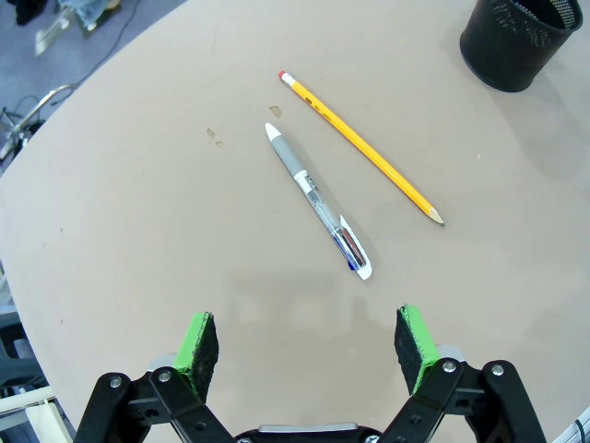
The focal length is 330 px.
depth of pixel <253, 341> 24.4 cm
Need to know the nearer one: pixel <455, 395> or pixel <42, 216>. Pixel <455, 395>
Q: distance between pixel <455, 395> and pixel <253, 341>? 18.2 cm
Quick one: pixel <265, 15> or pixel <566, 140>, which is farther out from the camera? Pixel <265, 15>
